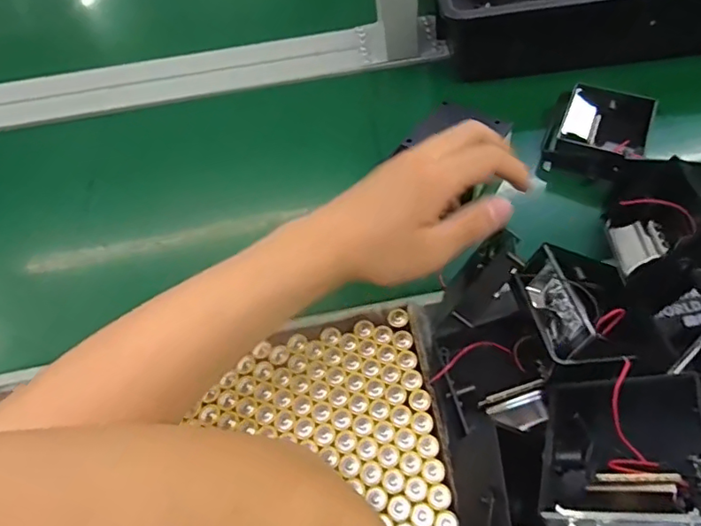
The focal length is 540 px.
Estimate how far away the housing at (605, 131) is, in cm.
54.4
